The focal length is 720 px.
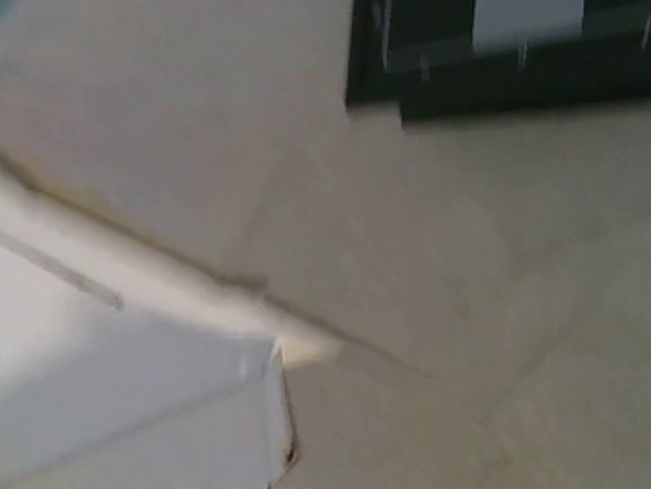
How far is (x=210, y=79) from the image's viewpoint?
0.444 metres

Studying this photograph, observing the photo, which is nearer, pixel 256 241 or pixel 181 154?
pixel 256 241

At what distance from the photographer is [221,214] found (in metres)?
0.428

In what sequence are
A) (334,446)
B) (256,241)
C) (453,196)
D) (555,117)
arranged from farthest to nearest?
(256,241) → (334,446) → (453,196) → (555,117)

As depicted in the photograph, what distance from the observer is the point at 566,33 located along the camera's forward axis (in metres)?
0.250

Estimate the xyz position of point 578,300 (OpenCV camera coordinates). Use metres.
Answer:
(0.094, 0.021, 0.283)

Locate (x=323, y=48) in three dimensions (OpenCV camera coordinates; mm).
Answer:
(-2, -101, 380)

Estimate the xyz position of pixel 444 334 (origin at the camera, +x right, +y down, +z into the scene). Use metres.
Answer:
(0.051, 0.040, 0.320)

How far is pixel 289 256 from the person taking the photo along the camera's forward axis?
0.388 m

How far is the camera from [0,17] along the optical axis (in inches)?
26.90

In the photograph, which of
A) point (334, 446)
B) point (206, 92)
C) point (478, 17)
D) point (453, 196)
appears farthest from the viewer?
point (206, 92)

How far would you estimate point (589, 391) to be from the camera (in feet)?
0.908

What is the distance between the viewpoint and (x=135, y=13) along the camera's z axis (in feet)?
1.673

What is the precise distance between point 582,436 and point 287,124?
21.4 cm

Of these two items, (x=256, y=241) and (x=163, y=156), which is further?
(x=163, y=156)

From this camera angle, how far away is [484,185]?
313 millimetres

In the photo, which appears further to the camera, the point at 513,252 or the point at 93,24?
the point at 93,24

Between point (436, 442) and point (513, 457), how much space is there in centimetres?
3.5

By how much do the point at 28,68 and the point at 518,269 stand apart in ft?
1.675

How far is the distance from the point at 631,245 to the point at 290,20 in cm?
21.8

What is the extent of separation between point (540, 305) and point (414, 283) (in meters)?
0.060

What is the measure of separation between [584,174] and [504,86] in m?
0.050

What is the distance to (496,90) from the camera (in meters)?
0.266
